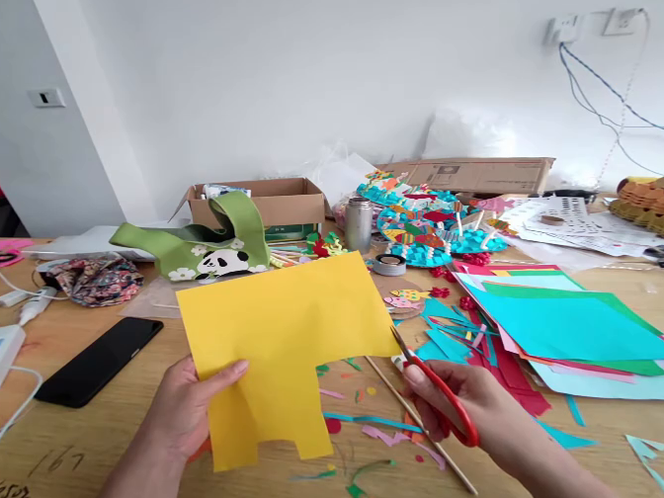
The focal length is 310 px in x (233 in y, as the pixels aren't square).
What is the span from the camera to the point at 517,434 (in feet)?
0.840

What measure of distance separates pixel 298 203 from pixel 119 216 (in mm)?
993

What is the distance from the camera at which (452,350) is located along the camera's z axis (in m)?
0.489

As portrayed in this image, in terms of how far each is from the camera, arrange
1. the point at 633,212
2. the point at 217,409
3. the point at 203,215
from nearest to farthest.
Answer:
the point at 217,409 < the point at 203,215 < the point at 633,212

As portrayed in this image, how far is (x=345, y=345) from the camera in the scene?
0.326 meters

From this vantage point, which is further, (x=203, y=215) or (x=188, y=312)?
(x=203, y=215)

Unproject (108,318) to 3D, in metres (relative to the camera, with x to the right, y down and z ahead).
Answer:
(-0.400, 0.161, 0.533)

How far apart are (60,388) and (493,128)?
1238 mm

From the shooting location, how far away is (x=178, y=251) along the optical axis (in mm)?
535

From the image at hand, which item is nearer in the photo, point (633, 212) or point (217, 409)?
point (217, 409)

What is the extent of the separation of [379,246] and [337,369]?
0.440 metres

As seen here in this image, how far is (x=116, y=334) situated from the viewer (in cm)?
49.1

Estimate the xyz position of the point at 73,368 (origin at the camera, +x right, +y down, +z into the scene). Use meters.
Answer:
(-0.370, 0.223, 0.432)

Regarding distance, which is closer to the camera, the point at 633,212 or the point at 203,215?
the point at 203,215

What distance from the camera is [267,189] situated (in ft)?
2.862

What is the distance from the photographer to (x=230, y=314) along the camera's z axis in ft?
1.106

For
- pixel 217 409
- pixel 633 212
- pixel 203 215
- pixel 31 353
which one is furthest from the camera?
pixel 633 212

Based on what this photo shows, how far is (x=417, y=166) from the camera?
3.520 ft

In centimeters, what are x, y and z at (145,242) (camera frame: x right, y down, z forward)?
(-31.5, -1.6, 49.2)

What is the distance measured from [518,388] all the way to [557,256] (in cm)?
48.0

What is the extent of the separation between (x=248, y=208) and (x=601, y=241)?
883 mm

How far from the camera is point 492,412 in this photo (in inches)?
10.42

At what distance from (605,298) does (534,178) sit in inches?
17.56
